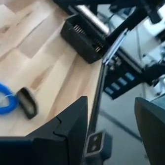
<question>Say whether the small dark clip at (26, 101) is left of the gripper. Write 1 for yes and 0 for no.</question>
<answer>1</answer>
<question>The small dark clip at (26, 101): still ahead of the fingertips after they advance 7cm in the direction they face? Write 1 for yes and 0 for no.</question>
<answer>1</answer>
